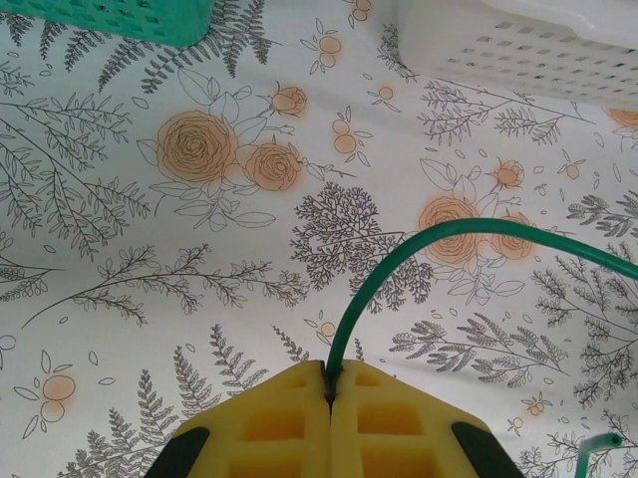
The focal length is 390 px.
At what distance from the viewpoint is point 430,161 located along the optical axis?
0.227m

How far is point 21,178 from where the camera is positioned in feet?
0.597

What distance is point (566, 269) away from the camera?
9.26 inches

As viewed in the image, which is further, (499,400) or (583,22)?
(499,400)

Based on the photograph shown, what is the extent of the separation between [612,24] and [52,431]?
0.890 feet

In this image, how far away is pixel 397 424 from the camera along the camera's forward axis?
72 millimetres

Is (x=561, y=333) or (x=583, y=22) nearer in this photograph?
(x=583, y=22)

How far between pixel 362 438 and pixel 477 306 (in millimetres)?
179

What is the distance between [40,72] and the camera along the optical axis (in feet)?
0.626

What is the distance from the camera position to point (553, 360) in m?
0.224

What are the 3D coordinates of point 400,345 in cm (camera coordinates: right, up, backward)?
(4.1, -5.6, -20.7)

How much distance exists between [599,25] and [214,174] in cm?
17.0

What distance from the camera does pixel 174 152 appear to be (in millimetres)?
198

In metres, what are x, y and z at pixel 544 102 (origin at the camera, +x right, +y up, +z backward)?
(0.146, 0.091, -0.253)

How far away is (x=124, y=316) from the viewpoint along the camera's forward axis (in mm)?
182

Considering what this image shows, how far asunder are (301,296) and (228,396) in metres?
0.059

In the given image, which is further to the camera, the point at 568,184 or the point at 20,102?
the point at 568,184
